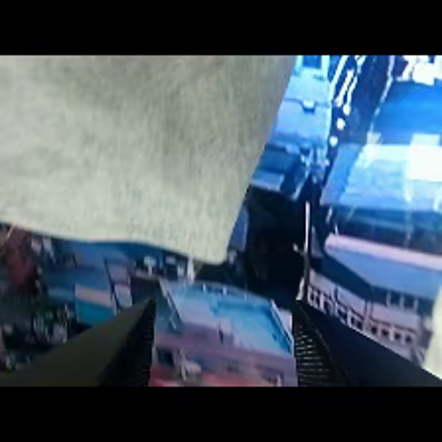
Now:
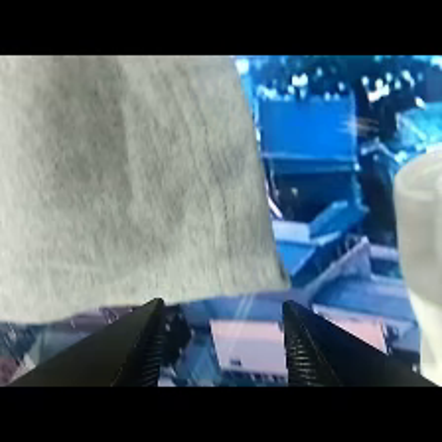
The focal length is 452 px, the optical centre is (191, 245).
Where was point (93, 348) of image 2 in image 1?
on the gripper
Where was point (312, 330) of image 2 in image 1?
on the gripper
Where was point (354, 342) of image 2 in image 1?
on the gripper
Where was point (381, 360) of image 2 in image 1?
on the gripper
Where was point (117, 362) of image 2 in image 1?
on the gripper
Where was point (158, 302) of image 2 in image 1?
on the gripper
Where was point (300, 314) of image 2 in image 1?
on the gripper
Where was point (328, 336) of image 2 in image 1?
on the gripper
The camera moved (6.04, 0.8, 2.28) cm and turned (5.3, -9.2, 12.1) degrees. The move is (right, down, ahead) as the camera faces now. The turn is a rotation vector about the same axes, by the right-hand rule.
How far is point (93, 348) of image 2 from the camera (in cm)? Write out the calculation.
Match in image 1: it moves with the camera, so can't triangulate
Depth ≈ 11.9 cm
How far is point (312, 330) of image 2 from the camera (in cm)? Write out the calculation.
Match in image 1: it moves with the camera, so can't triangulate
Depth ≈ 13.8 cm
